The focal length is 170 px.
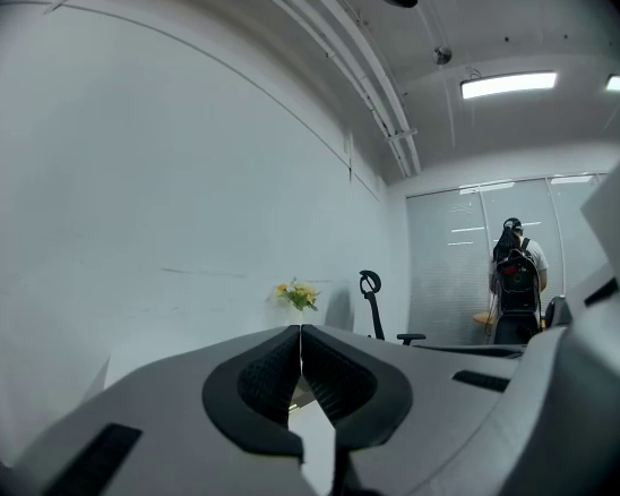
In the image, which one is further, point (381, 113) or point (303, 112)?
point (381, 113)

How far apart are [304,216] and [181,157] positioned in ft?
2.283

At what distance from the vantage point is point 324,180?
3.925 ft

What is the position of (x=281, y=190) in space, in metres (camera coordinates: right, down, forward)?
(-0.151, -0.302, 0.862)

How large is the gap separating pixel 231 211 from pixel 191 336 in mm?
501

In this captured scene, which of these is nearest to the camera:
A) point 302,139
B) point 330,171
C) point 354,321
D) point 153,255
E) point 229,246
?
point 153,255

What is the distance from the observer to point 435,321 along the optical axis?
2.117 m

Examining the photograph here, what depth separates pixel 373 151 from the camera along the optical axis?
96.41 inches

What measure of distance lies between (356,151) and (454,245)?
193.3 centimetres

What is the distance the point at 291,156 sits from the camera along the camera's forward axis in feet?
3.070

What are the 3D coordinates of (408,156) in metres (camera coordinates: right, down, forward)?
(1.498, -1.361, 2.196)

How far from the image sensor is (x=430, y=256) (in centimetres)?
228.7

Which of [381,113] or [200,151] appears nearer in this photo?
[200,151]

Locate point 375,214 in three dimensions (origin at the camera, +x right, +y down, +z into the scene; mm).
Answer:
(832, -425, 2093)

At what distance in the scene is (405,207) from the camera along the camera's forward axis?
2561mm

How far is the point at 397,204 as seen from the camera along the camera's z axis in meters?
2.644

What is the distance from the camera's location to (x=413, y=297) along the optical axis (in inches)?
92.32

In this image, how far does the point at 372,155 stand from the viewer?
92.80 inches

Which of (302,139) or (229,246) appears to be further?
(302,139)

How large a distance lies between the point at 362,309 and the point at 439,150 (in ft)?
9.324

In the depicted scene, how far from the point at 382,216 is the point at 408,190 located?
775 millimetres

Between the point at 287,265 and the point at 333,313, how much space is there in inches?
23.76

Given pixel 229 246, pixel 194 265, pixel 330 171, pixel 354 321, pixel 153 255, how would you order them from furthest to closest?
1. pixel 354 321
2. pixel 330 171
3. pixel 229 246
4. pixel 194 265
5. pixel 153 255
